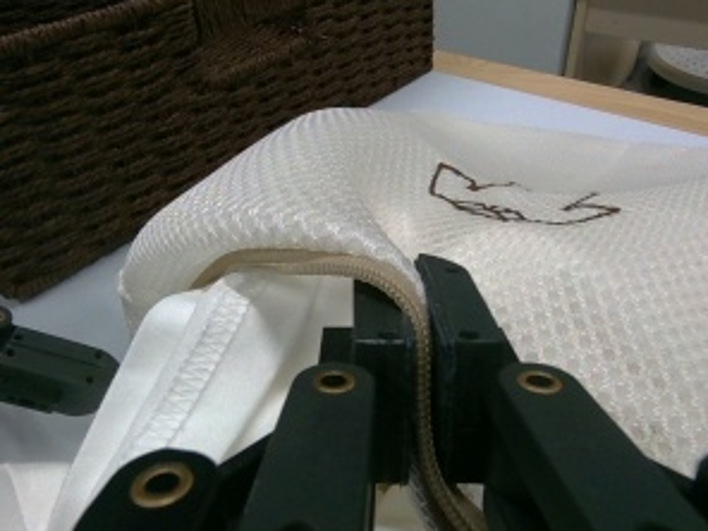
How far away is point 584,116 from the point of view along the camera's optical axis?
1.239ft

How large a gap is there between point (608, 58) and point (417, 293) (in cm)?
171.0

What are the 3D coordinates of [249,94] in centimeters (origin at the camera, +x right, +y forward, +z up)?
(-6.5, 32.6, 10.7)

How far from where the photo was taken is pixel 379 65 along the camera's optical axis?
0.403 meters

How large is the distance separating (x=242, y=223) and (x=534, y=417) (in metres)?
0.074

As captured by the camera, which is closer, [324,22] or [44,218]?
[44,218]

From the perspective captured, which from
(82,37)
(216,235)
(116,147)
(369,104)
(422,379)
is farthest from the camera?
(369,104)

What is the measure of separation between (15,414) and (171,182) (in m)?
0.147

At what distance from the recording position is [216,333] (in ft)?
0.338

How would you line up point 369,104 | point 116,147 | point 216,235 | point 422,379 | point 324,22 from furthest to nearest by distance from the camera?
point 369,104
point 324,22
point 116,147
point 216,235
point 422,379

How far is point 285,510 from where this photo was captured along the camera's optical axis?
5.0 cm

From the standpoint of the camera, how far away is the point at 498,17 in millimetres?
1393

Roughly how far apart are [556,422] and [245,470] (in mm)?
38

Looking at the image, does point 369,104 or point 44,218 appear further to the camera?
point 369,104

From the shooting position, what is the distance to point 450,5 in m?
1.457

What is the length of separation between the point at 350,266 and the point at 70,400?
0.148 m

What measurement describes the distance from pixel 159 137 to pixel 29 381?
0.520ft

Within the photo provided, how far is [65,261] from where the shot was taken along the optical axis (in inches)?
11.11

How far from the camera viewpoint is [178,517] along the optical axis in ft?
0.171

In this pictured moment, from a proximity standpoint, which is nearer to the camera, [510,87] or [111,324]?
[111,324]

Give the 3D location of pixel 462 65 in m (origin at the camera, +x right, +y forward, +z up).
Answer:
(0.099, 0.470, 0.182)

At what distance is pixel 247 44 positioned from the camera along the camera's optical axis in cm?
31.3

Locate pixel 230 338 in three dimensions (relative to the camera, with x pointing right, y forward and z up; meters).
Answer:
(-0.024, 0.103, -0.014)
